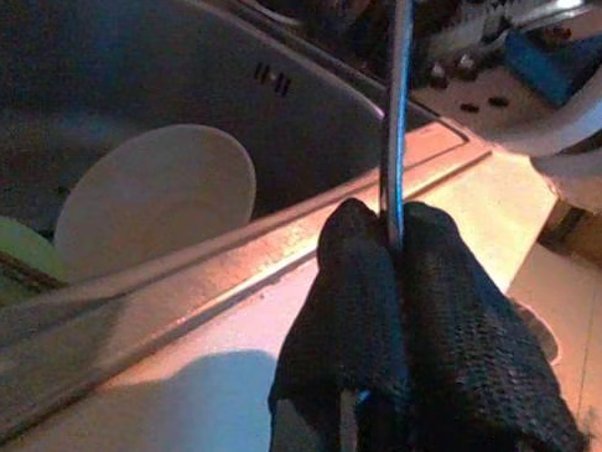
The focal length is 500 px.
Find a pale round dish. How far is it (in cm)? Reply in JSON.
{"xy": [156, 193], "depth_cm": 42.2}
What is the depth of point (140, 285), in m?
0.159
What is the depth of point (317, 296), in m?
0.069
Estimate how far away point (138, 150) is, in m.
0.426
